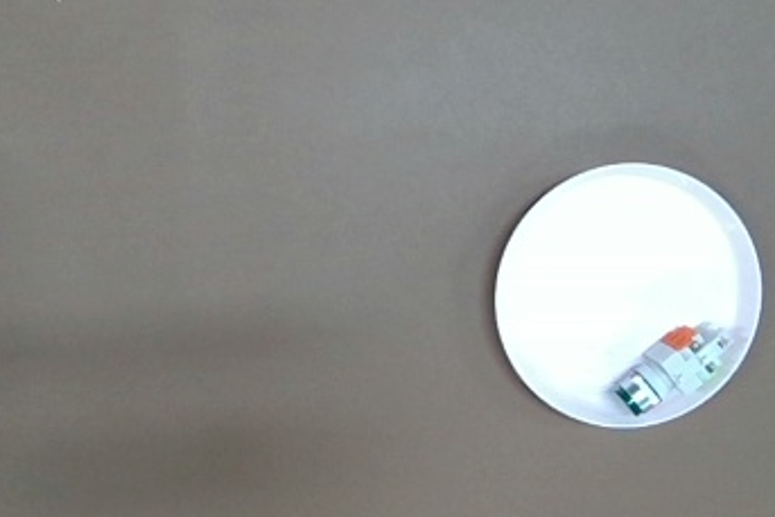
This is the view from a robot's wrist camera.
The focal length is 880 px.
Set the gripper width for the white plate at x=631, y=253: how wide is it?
7.2 inches
